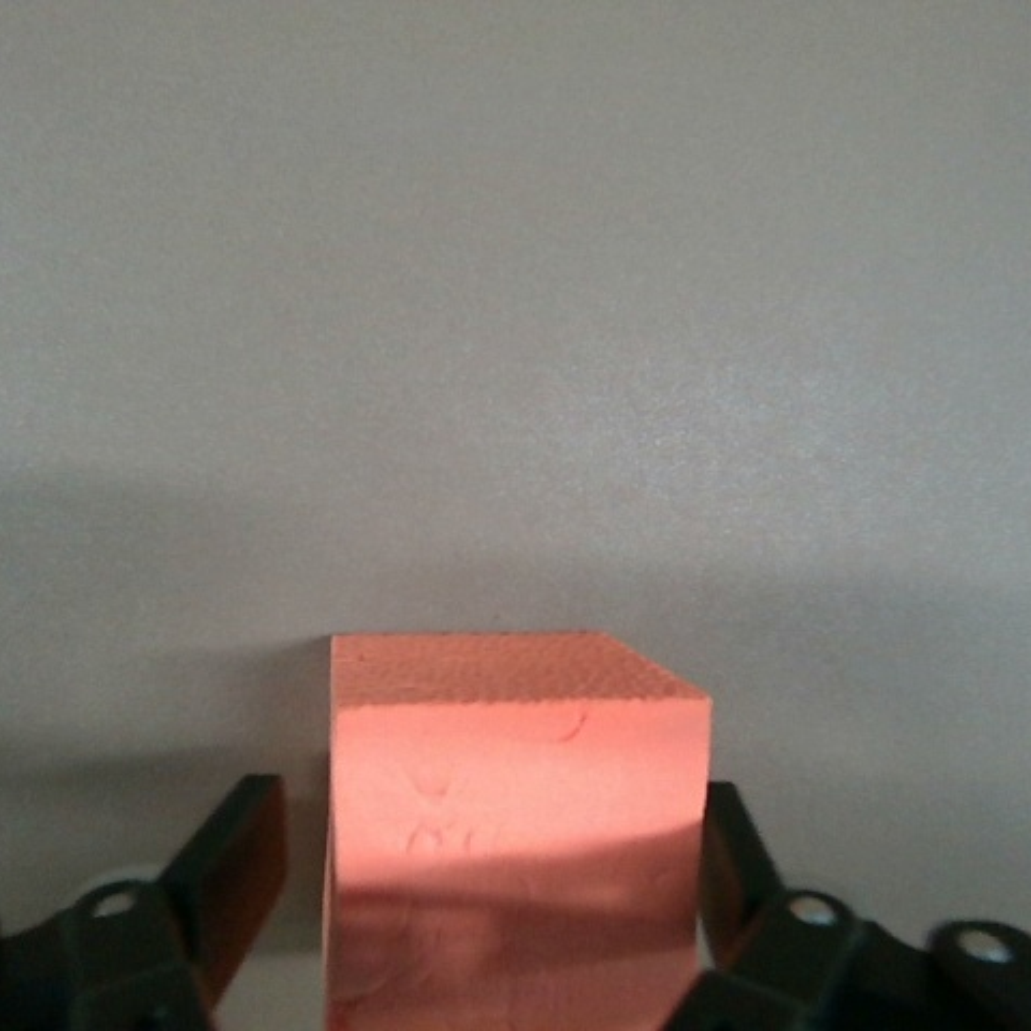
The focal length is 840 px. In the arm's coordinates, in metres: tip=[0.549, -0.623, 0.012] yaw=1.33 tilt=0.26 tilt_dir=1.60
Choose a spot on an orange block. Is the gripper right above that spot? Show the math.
Orange block: at (514, 828)
Where the gripper would land: (489, 839)
Error right in the picture ≈ -0.004 m
Error up in the picture ≈ 0.019 m
Picture right, in the arm's axes = (cos(yaw), sin(yaw)) = (cos(1.33), sin(1.33)) = (0.238, 0.971)
Picture up, in the arm's axes = (-sin(yaw), cos(yaw)) = (-0.971, 0.238)
Move = error right * picture right + error up * picture up = -0.004 * (0.238, 0.971) + 0.019 * (-0.971, 0.238) = (-0.019, 0.001) m
Goal = tip + move = (0.549, -0.623) + (-0.019, 0.001) = (0.530, -0.622) m
Distance to move = sqrt((-0.019)^2 + 0.001^2) = 0.019 m
Lined up (within 0.02 m)? 0.019 < 0.02, so yes
